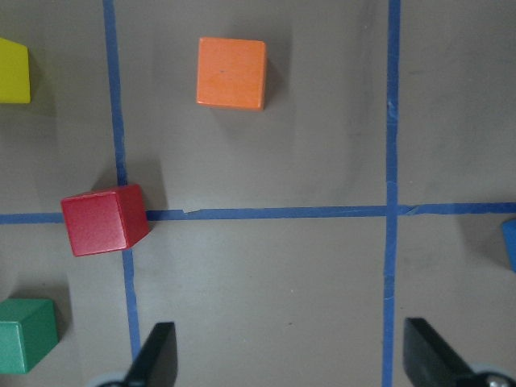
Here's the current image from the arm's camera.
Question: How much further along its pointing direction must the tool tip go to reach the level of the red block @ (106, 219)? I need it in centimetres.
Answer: Estimated 14.4 cm.

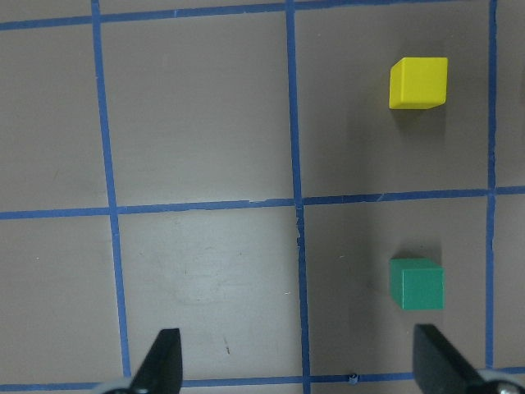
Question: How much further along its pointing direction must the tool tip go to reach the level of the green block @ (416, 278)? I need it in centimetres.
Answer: Estimated 27.4 cm.

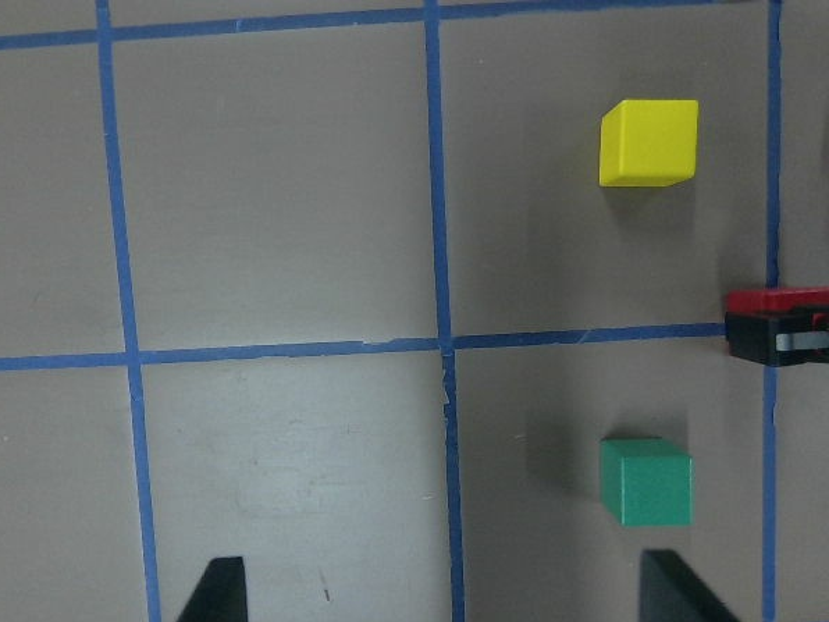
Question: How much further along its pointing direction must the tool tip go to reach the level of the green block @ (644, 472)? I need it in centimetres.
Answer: Estimated 27.5 cm.

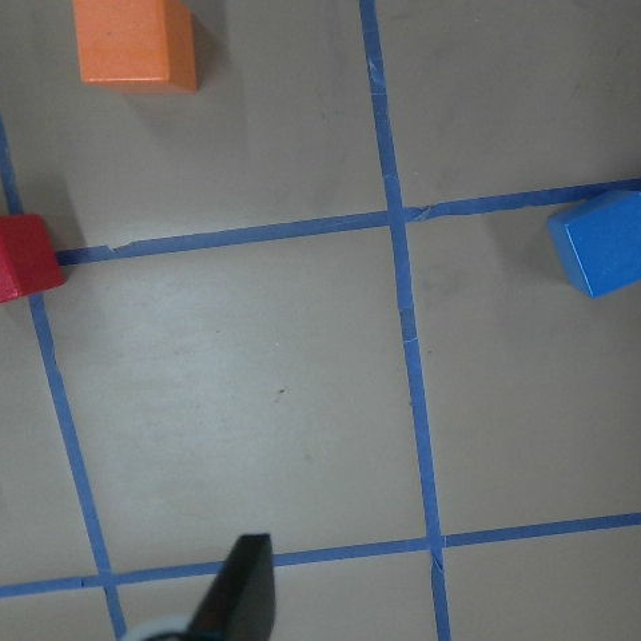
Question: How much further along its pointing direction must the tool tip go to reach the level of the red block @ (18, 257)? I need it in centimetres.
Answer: Estimated 21.8 cm.

